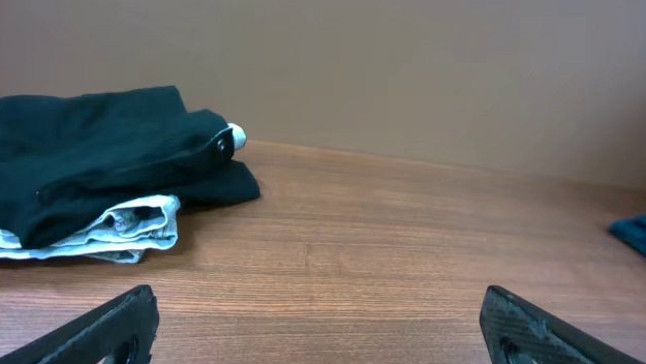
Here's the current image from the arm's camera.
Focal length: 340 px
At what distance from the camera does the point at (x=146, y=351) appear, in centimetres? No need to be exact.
9 cm

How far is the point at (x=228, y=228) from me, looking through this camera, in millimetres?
387 mm

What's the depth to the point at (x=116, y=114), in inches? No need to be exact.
17 in

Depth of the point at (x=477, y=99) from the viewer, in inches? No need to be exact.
25 in

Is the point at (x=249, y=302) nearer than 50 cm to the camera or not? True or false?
True

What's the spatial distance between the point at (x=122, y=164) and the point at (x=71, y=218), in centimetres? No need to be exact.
6 cm

